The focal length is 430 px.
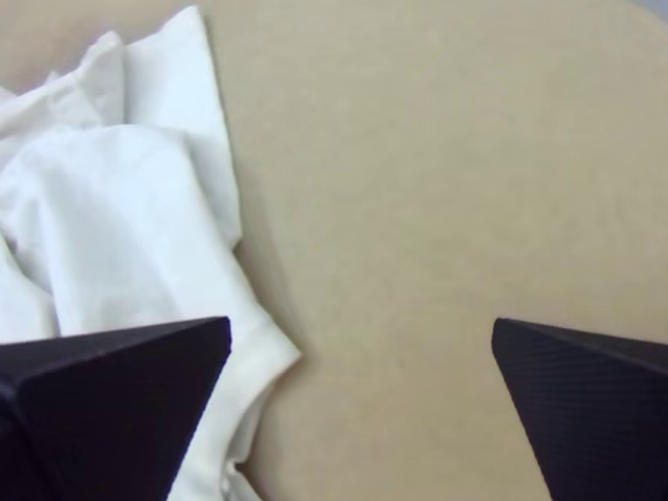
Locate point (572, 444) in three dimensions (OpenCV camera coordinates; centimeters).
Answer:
(4.6, 3.9, 6.8)

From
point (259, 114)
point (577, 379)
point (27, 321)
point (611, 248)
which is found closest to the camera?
point (577, 379)

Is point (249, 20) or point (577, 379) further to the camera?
point (249, 20)

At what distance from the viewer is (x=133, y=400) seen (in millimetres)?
67

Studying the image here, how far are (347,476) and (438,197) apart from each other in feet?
0.576

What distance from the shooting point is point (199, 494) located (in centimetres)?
19.4

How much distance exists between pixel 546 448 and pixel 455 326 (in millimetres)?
158

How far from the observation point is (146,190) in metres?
0.238

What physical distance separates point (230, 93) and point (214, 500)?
26.6 cm

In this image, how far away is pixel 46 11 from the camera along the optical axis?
369mm

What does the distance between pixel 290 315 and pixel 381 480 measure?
11.1cm

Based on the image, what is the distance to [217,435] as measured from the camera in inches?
8.19

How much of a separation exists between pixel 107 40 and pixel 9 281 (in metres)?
0.206

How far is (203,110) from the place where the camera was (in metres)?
0.288

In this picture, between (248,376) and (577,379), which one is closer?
(577,379)

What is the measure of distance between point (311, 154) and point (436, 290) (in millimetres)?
116

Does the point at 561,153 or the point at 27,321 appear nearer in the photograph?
the point at 27,321

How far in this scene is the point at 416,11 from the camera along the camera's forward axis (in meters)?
0.291

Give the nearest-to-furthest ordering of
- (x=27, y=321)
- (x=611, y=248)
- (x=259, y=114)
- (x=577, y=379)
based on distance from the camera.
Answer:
(x=577, y=379) → (x=27, y=321) → (x=611, y=248) → (x=259, y=114)

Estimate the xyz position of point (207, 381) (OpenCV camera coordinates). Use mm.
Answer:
(-30, 31, 95)

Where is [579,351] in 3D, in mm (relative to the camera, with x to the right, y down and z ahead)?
(44, 19, 68)

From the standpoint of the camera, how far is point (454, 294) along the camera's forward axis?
0.239m

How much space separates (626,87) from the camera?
255 mm
